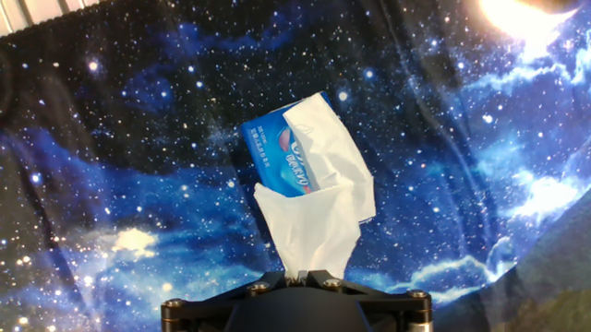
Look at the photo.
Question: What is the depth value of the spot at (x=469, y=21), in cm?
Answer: 46.0

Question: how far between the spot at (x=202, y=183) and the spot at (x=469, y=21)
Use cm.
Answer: 34.3

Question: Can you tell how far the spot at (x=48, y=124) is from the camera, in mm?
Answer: 443

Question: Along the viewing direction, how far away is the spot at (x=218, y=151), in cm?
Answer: 45.6

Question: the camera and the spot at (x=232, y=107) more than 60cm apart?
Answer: No.

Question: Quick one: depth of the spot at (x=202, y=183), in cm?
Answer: 45.8

